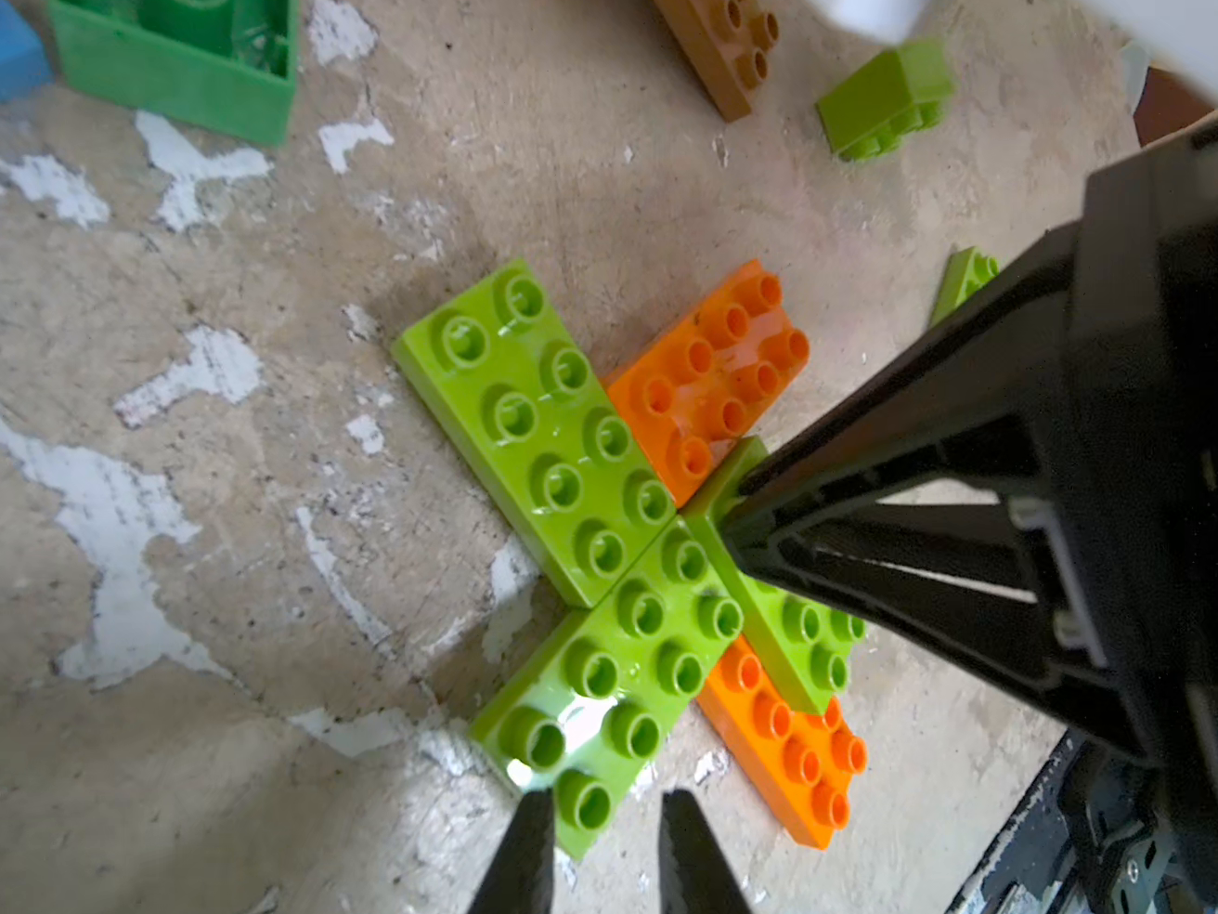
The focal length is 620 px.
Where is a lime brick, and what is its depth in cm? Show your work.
Pixel: (499, 373)
Edge pixels: (452, 301), (634, 559)
Span in the image = √((634 − 452)² + (559 − 301)²) = 316 px
Real span ≈ 6.2 cm
Distance from the camera = focal length × real span ÷ span in the image = 620 × 6.2 ÷ 316 = 12.2 cm
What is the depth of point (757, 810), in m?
0.174
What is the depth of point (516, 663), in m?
0.140
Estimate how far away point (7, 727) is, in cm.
9.4
